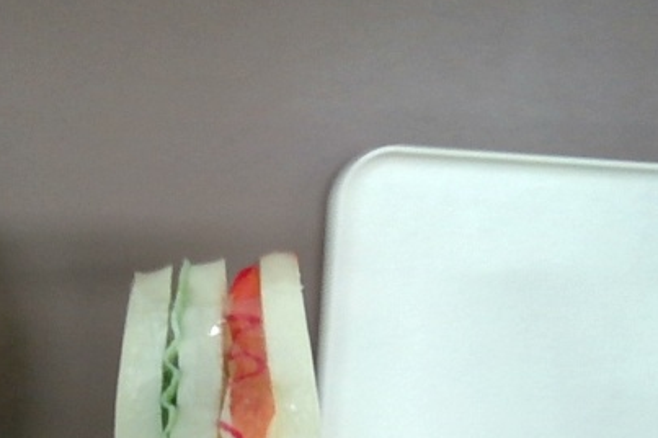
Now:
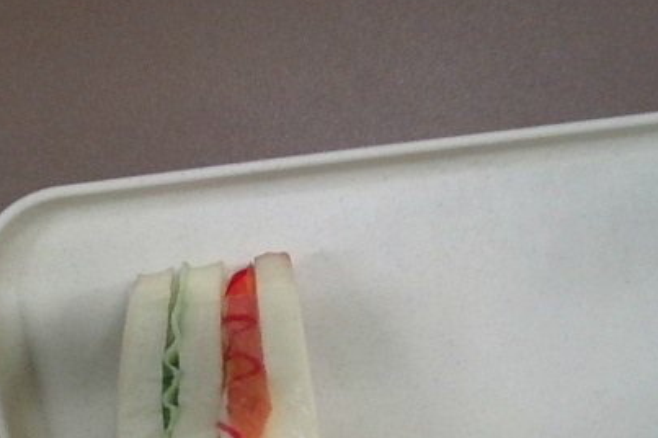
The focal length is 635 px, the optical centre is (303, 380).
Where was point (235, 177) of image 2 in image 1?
[488, 159]
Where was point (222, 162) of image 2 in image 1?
[482, 148]
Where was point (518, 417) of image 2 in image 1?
[604, 326]
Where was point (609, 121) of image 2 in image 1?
out of view
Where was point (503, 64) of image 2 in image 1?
[650, 123]
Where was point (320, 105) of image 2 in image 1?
[544, 127]
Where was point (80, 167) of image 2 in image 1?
[404, 136]
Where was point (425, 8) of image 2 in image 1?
[616, 84]
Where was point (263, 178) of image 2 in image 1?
[502, 162]
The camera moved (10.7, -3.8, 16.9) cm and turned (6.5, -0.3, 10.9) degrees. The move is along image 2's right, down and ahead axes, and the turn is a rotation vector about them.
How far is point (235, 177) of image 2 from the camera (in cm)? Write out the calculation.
Match in image 1: (488, 159)
Lens distortion: small
Corrected for the turn = (488, 159) rotated by (-6.5, 0.3, -10.9) degrees = (448, 207)
Disparity in x = 448 − 235 = 213 px
Pixels from centre = 448 − 303 = 145 px
Depth = (focal length × move right − pixels from centre × move ahead) / disparity = (635 × 10.7 − 145 × 16.9) / 213 = (6794.5 − 2450.5) / 213 = 4344 / 213 = 20.4 cm
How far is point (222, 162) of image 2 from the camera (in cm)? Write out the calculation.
Match in image 1: (482, 148)
Lens distortion: small
Corrected for the turn = (482, 148) rotated by (-6.5, 0.3, -10.9) degrees = (440, 198)
Disparity in x = 440 − 222 = 218 px
Pixels from centre = 440 − 303 = 137 px
Depth = (focal length × move right − pixels from centre × move ahead) / disparity = (635 × 10.7 − 137 × 16.9) / 218 = (6794.5 − 2315.3) / 218 = 4479.2 / 218 = 20.5 cm
